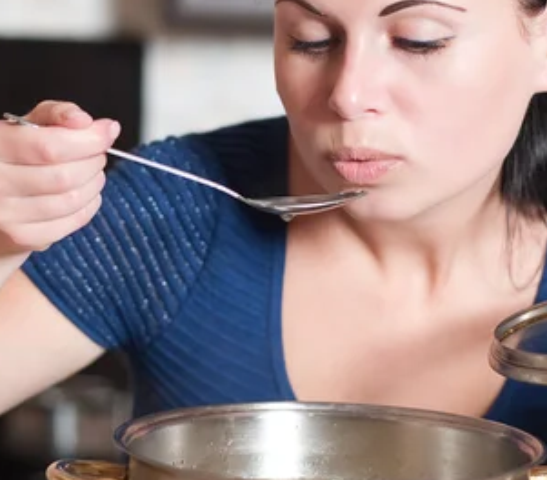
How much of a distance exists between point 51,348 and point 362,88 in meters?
0.36

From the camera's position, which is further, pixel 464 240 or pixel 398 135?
pixel 464 240

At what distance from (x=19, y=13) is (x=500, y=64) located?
1.54 meters

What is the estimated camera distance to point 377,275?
4.28ft

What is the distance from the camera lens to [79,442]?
7.48 feet

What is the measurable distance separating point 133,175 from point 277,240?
5.4 inches

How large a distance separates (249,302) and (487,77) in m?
0.31

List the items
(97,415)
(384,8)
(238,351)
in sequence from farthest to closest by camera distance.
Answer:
(97,415), (238,351), (384,8)

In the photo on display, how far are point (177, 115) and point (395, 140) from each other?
1.49 meters

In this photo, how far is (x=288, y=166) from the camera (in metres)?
1.33

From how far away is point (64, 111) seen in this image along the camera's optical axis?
2.94ft

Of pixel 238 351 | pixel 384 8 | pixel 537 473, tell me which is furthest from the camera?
pixel 238 351

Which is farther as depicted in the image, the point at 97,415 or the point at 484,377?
the point at 97,415

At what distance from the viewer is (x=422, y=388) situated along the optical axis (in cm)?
126

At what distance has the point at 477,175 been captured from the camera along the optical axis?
44.7 inches

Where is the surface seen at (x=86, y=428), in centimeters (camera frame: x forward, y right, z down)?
(228, -28, 29)

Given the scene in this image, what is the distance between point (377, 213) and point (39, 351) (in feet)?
1.00

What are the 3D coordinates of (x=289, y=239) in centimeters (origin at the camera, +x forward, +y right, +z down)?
(130, 1, 0)

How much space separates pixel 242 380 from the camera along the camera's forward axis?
1259mm

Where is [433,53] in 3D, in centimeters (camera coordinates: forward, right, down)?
(106, 11, -13)

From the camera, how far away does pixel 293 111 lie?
1.11 meters

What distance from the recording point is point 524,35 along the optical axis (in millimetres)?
1138
